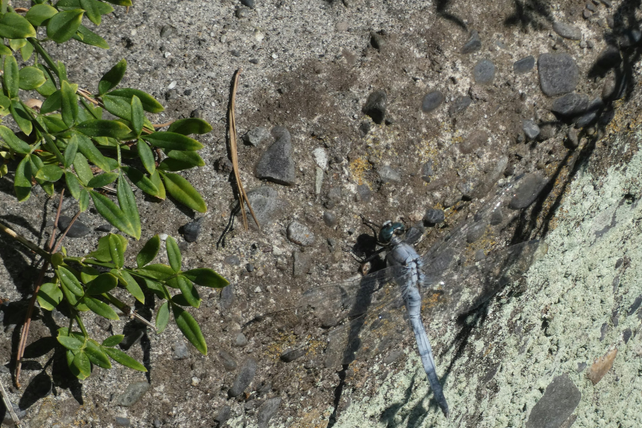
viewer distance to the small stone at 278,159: 21 centimetres.
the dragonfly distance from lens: 23 centimetres.
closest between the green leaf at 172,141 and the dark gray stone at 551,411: The green leaf.
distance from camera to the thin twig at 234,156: 21 centimetres.
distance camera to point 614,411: 26 centimetres.
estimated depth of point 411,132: 22 centimetres.
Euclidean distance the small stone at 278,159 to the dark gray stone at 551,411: 11 centimetres.
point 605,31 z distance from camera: 24 centimetres.
